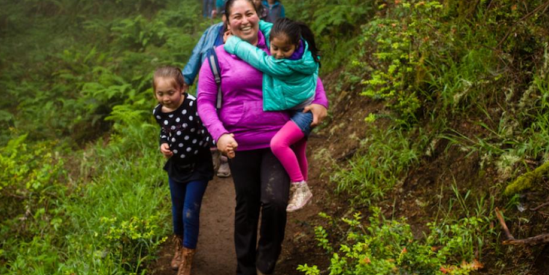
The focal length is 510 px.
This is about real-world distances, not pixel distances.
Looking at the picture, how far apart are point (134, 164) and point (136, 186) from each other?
0.86 metres

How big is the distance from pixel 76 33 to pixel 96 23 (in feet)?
2.73

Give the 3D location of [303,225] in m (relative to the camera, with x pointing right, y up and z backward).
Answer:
(0.28, -0.86, -5.06)

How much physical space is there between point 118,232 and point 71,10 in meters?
16.0

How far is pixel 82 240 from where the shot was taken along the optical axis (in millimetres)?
5094

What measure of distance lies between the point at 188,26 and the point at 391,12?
28.2 ft

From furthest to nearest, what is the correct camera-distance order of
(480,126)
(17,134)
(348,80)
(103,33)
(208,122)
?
(103,33)
(17,134)
(348,80)
(480,126)
(208,122)

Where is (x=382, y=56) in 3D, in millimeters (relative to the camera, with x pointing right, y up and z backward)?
(1180, 887, -5691)

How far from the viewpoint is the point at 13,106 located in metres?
12.7

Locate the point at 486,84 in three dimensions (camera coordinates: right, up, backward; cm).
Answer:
(189, 47, -474)

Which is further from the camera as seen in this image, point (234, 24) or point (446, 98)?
point (446, 98)

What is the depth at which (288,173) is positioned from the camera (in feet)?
12.2

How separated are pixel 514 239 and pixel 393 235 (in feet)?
2.51

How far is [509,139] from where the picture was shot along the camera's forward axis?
4.16 m

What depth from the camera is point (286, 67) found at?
11.5 ft

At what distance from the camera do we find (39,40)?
1625cm

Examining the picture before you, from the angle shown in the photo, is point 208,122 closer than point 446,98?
Yes

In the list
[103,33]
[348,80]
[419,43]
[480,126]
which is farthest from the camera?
[103,33]

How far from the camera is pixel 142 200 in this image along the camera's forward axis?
229 inches

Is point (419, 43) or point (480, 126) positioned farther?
point (419, 43)

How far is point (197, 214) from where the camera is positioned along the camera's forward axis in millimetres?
4147

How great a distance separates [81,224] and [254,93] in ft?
9.99

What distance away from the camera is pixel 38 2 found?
18282 millimetres
